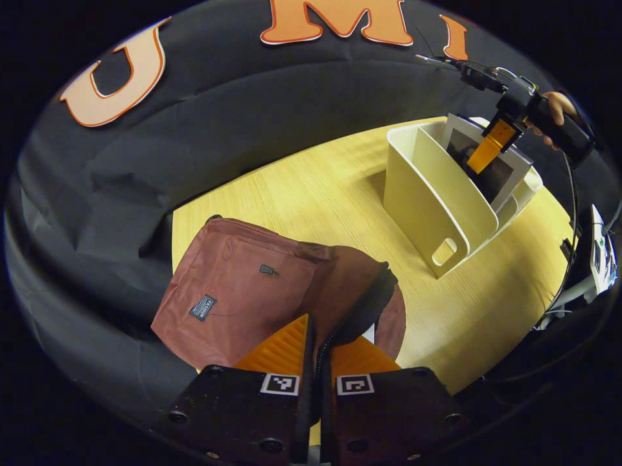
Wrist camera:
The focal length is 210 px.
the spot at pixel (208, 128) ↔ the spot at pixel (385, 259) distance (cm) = 50
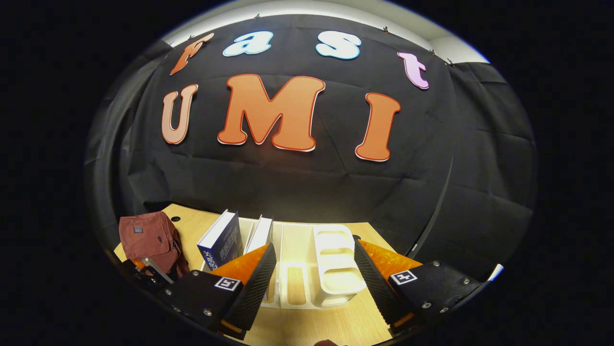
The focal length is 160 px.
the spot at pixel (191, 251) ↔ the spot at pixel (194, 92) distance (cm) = 67
